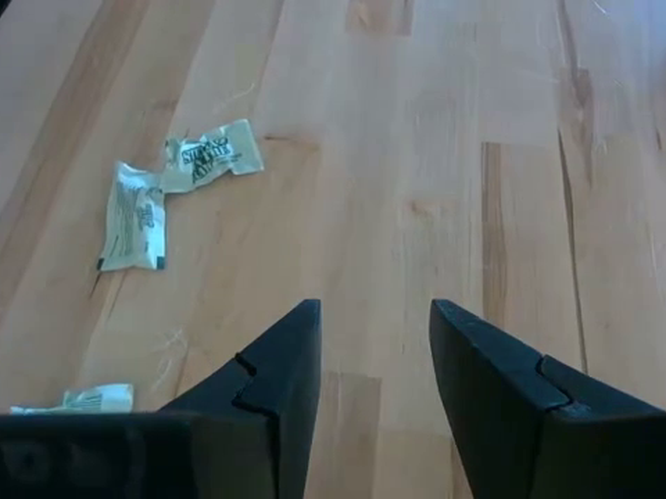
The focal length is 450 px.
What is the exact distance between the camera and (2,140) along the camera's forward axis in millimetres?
258

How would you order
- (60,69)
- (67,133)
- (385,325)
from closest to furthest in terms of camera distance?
(385,325)
(67,133)
(60,69)

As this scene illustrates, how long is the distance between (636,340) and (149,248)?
0.752 ft

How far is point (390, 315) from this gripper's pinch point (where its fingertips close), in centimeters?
10.1

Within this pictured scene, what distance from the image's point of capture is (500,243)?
0.728 ft

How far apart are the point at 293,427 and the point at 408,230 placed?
0.167 metres

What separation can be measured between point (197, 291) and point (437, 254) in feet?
0.382

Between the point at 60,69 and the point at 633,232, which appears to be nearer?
the point at 633,232

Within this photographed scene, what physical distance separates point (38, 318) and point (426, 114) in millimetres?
225

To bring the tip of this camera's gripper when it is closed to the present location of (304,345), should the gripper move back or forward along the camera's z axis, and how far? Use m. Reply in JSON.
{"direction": "back", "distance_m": 0.029}

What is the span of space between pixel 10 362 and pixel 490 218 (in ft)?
0.771

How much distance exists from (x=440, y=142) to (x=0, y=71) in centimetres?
27.3

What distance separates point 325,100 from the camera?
265mm

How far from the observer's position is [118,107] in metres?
0.266

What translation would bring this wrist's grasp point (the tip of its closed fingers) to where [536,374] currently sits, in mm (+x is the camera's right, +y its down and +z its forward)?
(19, 1, -39)

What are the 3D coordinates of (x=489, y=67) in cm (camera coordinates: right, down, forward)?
(9.6, -11.2, 27.3)

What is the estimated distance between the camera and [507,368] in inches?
2.82

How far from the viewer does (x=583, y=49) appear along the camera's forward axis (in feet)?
0.914

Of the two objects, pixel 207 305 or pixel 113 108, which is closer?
pixel 207 305

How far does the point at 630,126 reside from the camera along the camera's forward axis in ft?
0.825

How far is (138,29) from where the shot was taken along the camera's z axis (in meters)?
0.295

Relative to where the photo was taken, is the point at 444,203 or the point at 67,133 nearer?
the point at 444,203

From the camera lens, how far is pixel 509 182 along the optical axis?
23.7 cm

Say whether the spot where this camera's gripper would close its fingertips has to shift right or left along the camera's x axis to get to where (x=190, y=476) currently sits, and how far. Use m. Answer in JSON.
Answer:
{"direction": "left", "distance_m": 0.024}

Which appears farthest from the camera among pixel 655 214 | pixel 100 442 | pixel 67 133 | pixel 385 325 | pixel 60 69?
pixel 60 69

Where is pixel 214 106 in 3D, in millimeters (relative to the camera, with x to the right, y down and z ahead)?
(-69, -84, 265)

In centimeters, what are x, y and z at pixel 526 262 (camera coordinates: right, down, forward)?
(9.4, 0.6, 21.7)
